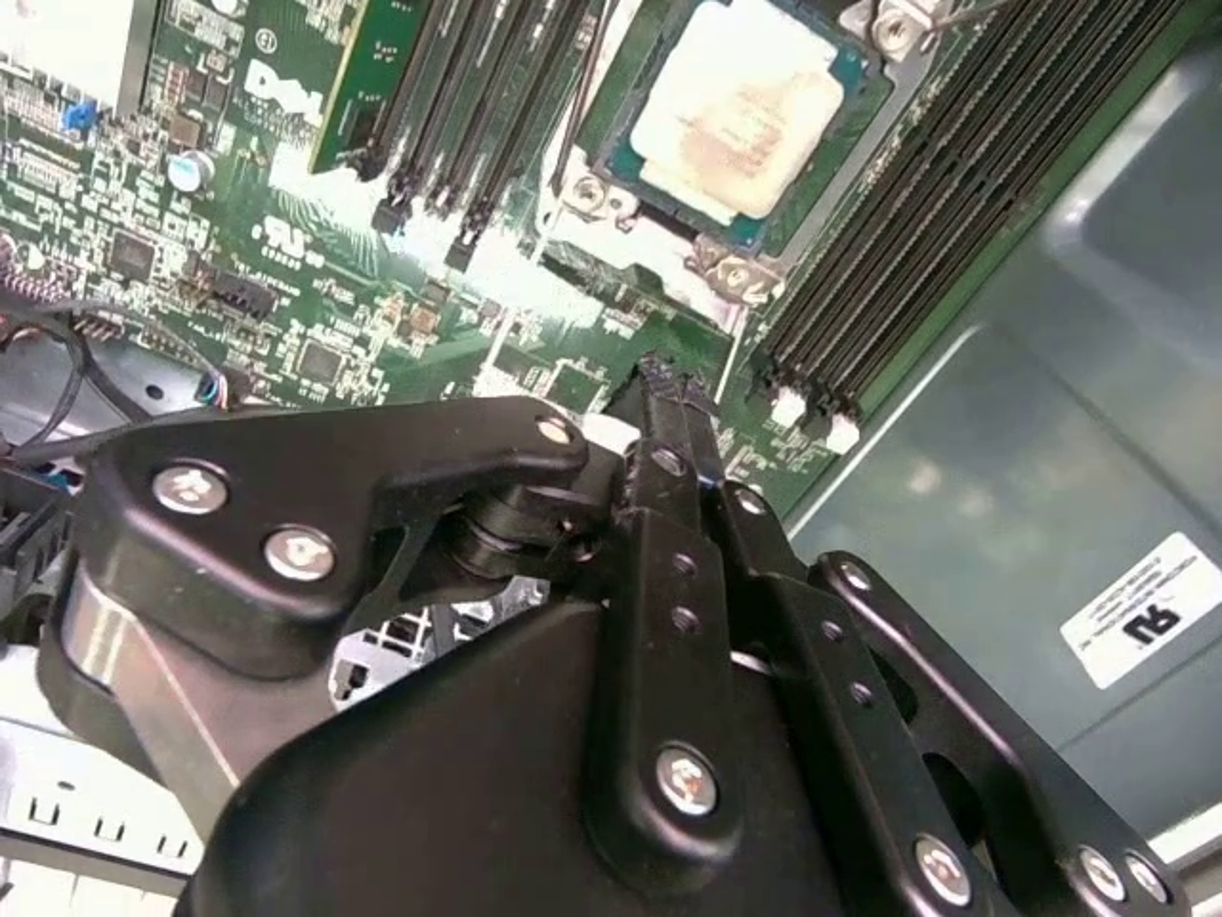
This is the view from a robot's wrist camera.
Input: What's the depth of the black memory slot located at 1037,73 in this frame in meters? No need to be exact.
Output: 0.19 metres
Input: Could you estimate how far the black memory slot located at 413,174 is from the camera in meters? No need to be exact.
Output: 0.20 metres
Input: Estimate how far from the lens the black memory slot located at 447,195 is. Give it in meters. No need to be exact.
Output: 0.20 metres
